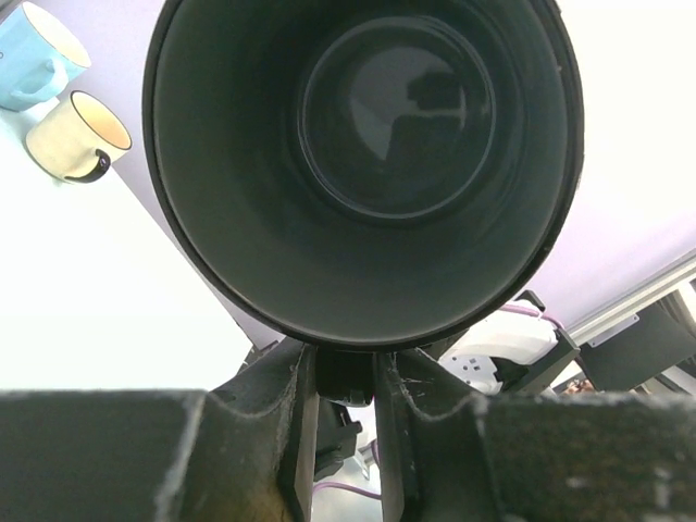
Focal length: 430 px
i need the depth for pixel 135,132 -> 28.7in.
i need the depth for pixel 56,29 -> 20.5in.
i need the depth for pixel 246,168 -> 4.9in.
i need the depth for pixel 323,215 -> 5.5in.
i need the depth for pixel 539,447 -> 1.2in.
i need the depth for pixel 662,74 -> 27.7in.
